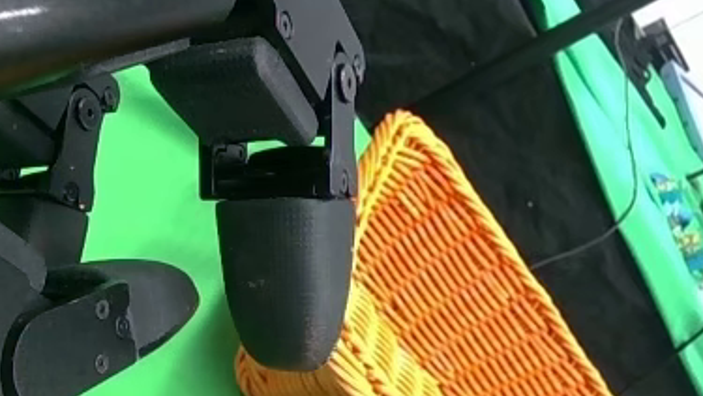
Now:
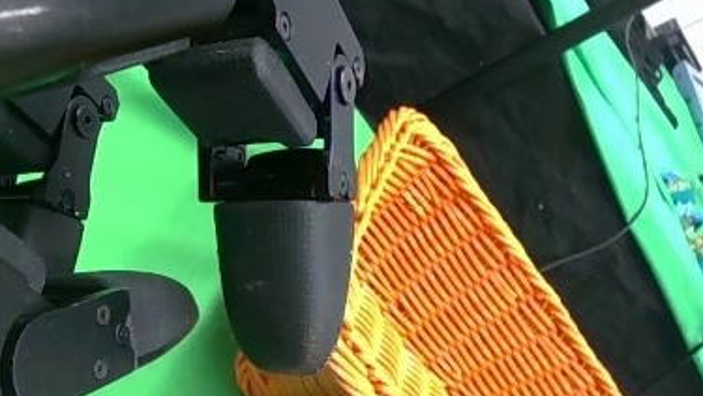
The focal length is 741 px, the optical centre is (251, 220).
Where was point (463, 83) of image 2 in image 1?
[456, 83]
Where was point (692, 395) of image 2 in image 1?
[678, 391]
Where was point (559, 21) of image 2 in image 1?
[550, 23]
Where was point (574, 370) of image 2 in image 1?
[564, 369]
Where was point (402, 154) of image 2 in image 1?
[398, 157]
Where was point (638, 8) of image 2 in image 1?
[628, 10]
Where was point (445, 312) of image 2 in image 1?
[438, 311]
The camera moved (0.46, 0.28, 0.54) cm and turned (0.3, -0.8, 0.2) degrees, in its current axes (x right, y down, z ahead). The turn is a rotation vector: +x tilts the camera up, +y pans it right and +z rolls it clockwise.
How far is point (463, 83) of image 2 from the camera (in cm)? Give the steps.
In image 1: (456, 83)
Lens distortion: small
Without the rotation = (456, 83) rotated by (-0.3, 0.8, -0.2) degrees = (467, 86)
Parallax in x = 467 − 463 = 4 px, too small to triangulate
Depth by eye ≈ 76.9 cm
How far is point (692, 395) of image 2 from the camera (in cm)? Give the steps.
In image 1: (678, 391)
Lens distortion: too large to triangulate
Depth by eye ≈ 86.1 cm
